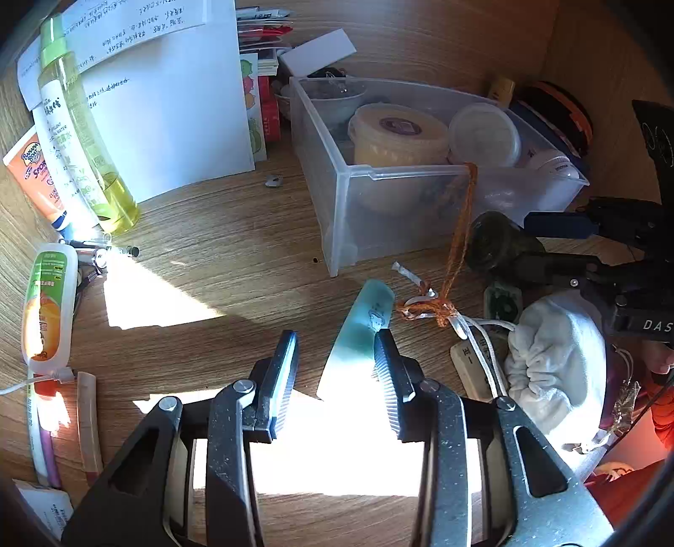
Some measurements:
So how far is the spot at (x=427, y=405) from the spot at (x=336, y=232)? Answer in millimetres.
Approx. 90 mm.
So how far is the spot at (x=394, y=338) from the spot at (x=343, y=137)? Answer in millimetres.
Approx. 215 mm.
So how far is the spot at (x=347, y=116) from the spot at (x=239, y=180)? Answer in millimetres.
Approx. 127 mm.
The spot at (x=531, y=111) or the spot at (x=336, y=232): which one is farther away from the camera?
The spot at (x=531, y=111).
